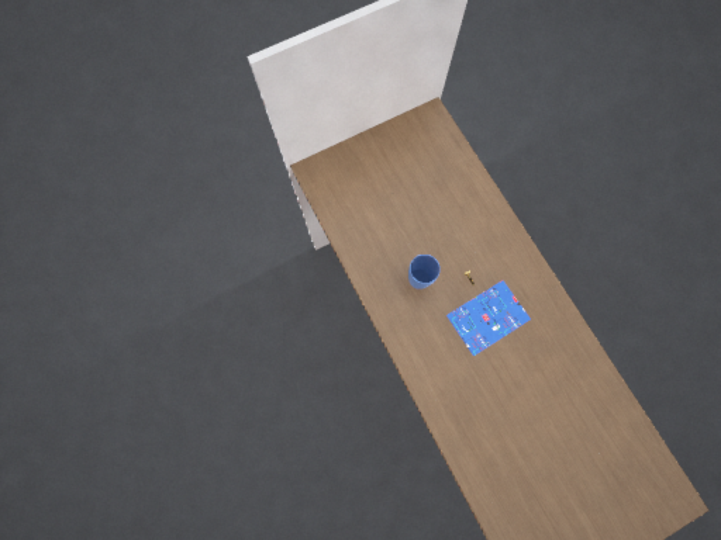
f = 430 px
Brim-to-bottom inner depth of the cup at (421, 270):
111 millimeters
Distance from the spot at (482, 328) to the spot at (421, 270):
227 millimeters
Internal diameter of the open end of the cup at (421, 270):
74 millimeters
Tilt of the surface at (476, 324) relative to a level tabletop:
0 deg
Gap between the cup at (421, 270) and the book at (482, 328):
94 millimeters
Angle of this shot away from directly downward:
15 deg
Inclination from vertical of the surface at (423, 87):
0 deg
